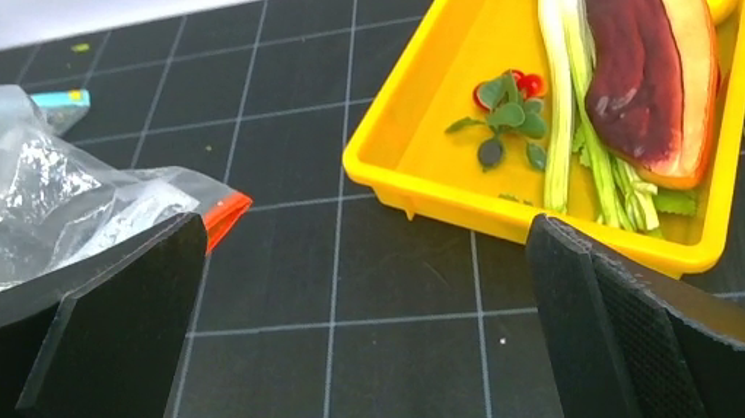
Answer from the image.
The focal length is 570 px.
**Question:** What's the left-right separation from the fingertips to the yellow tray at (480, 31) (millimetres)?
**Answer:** 103 millimetres right, approximately.

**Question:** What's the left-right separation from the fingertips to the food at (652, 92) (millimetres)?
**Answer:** 189 millimetres right, approximately.

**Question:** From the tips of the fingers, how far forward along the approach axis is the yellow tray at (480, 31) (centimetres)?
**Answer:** Around 37 centimetres to go.

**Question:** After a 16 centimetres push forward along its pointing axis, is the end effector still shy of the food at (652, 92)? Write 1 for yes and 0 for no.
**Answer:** 1

